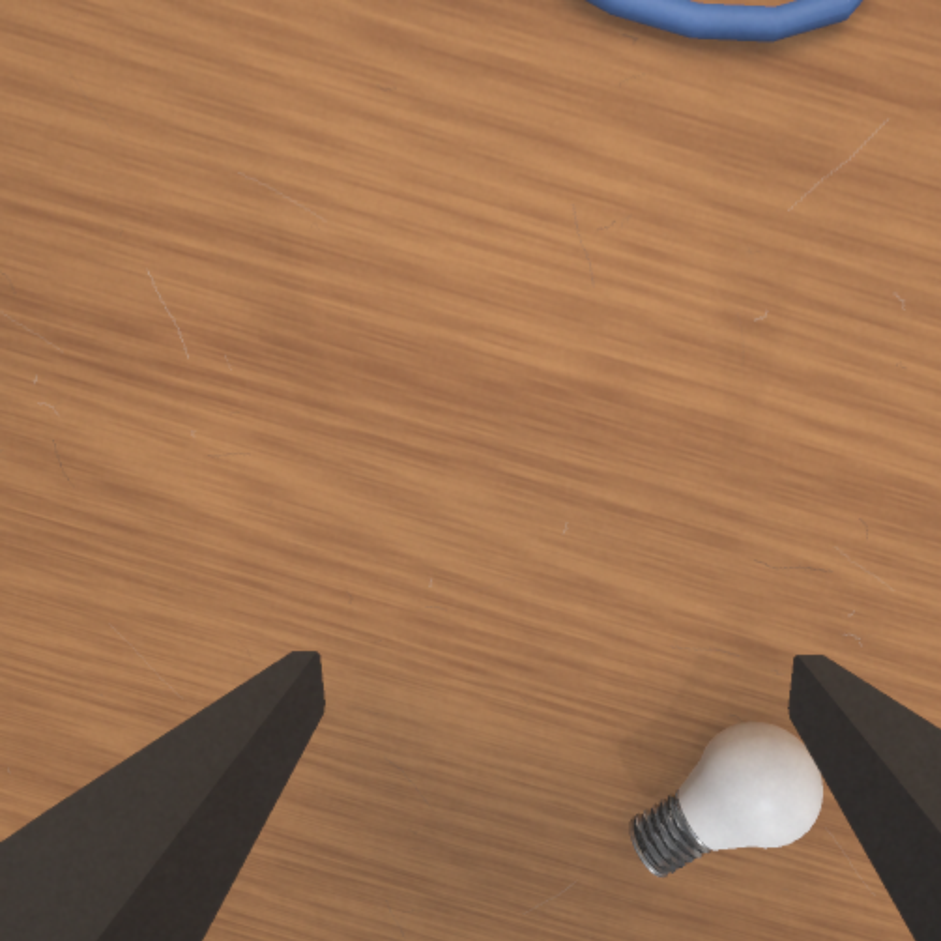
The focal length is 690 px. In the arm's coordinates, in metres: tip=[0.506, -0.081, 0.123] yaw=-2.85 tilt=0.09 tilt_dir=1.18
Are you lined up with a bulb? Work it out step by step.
Bulb: pixel (734, 799)
Where the gripper would land: (563, 578)
Gap right in the image ≈ 0.042 m
Gap up in the image ≈ -0.044 m
Image right, in the arm's axes = (cos(yaw), sin(yaw)) = (cos(-2.85), sin(-2.85)) = (-0.958, -0.287)
Image up, in the arm's axes = (-sin(yaw), cos(yaw)) = (0.287, -0.958)
Move = gap right × image right + gap up × image up = 0.042 × (-0.958, -0.287) + (-0.044) × (0.287, -0.958) = (-0.053, 0.030) m
New position = tip + move = (0.506, -0.081) + (-0.053, 0.030) = (0.453, -0.051) m
Distance to move = √((-0.053)² + 0.030²) = 0.061 m
Lined up (within 0.02 m)? 0.061 ≥ 0.02, so no
